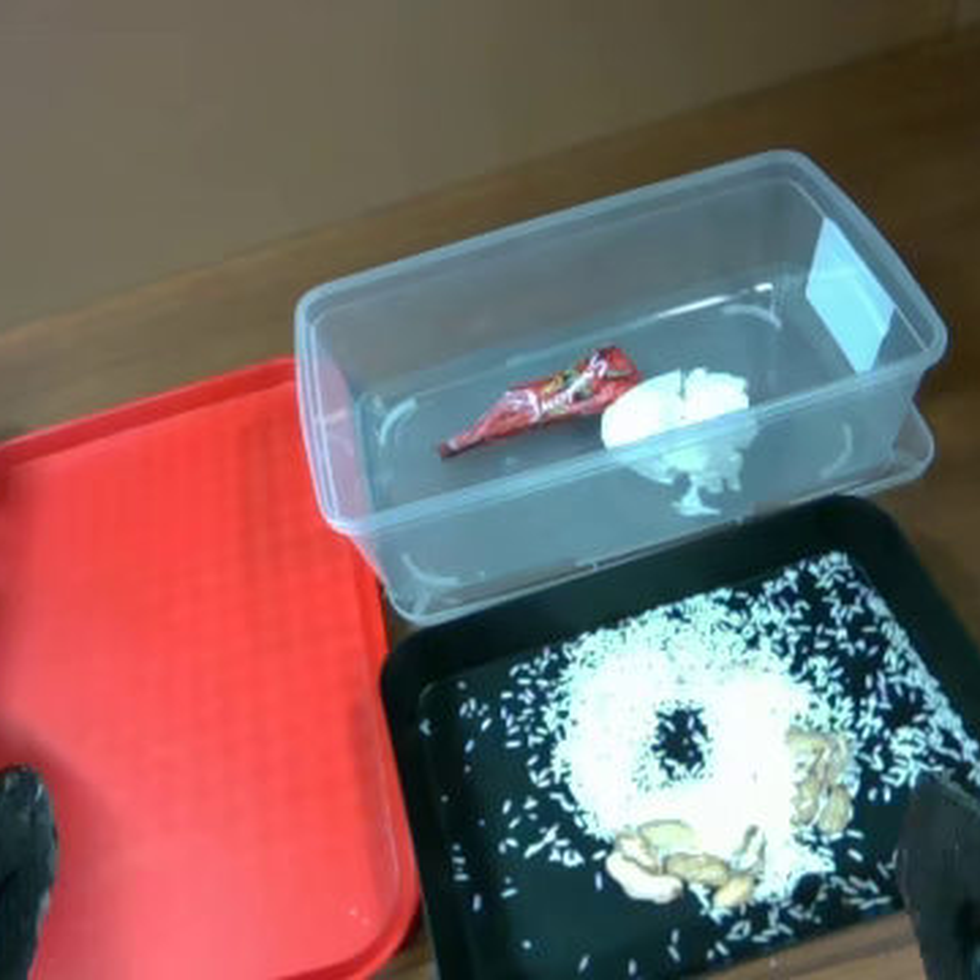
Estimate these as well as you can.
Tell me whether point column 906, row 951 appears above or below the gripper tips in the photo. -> below
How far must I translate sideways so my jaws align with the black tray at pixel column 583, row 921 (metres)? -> right: 0.047 m
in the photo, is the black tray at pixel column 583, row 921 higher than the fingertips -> no
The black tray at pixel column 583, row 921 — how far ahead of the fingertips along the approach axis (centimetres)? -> about 20.6 cm
